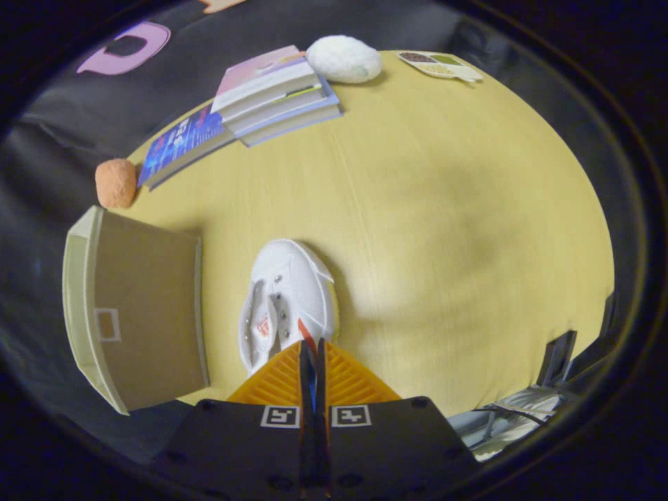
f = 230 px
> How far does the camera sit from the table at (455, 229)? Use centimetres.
23 cm.
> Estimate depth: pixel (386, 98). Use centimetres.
29 cm.
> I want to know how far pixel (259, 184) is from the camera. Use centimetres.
31 cm.
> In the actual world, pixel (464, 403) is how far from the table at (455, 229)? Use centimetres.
25 cm.
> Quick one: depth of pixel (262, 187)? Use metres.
0.30 m.
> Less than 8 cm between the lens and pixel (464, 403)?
No.
